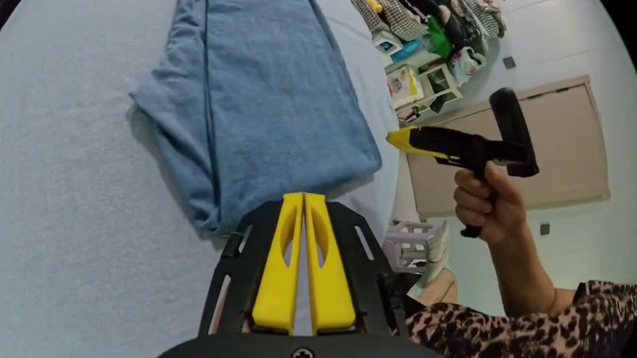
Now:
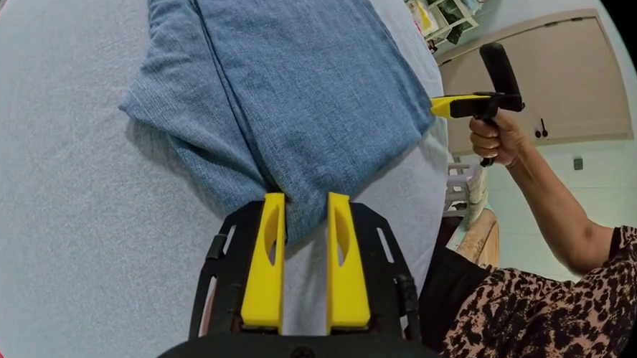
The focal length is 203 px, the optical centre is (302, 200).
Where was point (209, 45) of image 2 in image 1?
[204, 69]
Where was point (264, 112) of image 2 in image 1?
[227, 126]
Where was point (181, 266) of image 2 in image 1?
[133, 226]
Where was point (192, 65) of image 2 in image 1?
[188, 81]
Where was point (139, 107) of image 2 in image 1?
[143, 97]
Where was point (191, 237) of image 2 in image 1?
[147, 205]
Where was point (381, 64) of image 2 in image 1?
[339, 112]
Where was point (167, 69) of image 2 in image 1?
[169, 78]
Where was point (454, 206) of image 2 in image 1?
[415, 264]
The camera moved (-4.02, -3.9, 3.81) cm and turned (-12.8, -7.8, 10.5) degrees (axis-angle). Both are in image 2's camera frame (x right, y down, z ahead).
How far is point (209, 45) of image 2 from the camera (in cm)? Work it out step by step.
Same point in image 1: (204, 69)
Lens distortion: too large to triangulate
Estimated depth ≈ 13.7 cm
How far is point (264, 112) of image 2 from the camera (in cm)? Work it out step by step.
Same point in image 1: (227, 126)
Lens distortion: too large to triangulate
Estimated depth ≈ 15.0 cm
